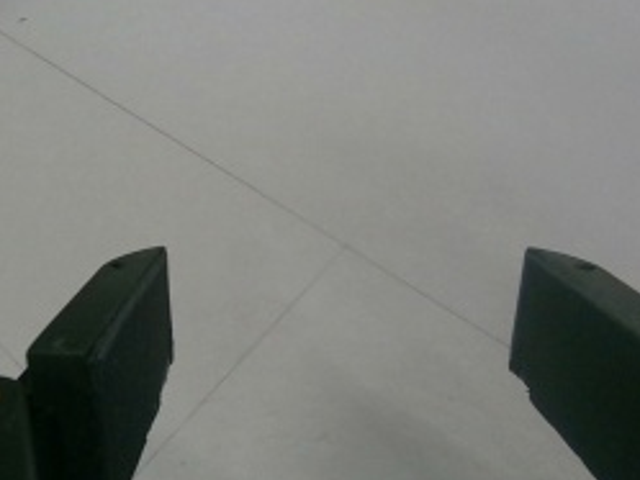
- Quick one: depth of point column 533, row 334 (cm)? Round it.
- 10 centimeters
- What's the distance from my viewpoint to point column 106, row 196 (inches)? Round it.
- 8 inches
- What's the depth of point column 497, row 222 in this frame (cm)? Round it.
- 18 centimeters
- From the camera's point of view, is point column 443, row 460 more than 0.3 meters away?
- no
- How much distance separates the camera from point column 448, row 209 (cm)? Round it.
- 18 centimeters
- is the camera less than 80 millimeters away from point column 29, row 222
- no
